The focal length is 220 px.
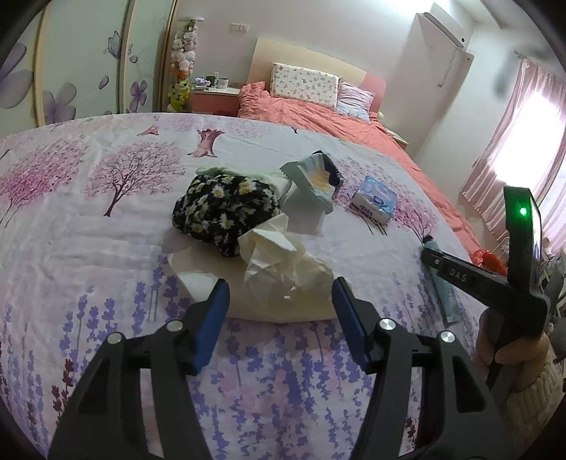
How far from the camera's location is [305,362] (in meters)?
0.121

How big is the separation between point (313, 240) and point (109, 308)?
17.8 centimetres

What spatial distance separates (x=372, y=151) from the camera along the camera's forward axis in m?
0.445

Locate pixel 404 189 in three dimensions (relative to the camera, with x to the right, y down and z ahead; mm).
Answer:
(227, -76, 352)

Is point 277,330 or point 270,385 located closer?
point 270,385

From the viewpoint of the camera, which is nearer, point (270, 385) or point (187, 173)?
point (270, 385)

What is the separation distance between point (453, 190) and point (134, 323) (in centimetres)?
311.6

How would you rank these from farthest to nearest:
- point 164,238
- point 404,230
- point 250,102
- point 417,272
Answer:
1. point 250,102
2. point 404,230
3. point 417,272
4. point 164,238

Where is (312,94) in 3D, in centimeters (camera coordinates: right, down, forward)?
(28.1, -125.4, 169.6)

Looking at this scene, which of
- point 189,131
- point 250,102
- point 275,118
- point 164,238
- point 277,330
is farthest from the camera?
point 250,102

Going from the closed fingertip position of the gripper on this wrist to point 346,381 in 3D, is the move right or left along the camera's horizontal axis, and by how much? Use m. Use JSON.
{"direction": "right", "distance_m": 0.044}

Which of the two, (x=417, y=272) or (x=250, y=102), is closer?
(x=417, y=272)

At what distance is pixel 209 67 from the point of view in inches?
61.76

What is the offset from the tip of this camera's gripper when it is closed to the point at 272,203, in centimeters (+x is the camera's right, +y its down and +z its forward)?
(-0.6, -5.3, 1.3)

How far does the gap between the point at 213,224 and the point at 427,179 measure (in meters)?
1.717

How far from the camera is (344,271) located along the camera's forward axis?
18.3 cm

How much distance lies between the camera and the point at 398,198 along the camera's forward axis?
0.319m

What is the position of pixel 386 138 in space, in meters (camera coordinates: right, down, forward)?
(0.959, -0.847, 1.705)

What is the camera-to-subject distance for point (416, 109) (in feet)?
6.991

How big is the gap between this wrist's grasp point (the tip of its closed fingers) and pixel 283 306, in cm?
1.2

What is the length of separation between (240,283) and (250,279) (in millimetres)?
23

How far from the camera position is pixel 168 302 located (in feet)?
0.404

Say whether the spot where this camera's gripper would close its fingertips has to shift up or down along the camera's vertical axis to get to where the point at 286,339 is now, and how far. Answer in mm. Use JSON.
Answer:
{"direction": "down", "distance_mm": 36}

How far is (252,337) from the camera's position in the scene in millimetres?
125

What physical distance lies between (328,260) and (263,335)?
3.55 inches

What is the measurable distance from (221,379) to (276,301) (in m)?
0.059

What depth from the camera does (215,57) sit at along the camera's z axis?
1.510 m
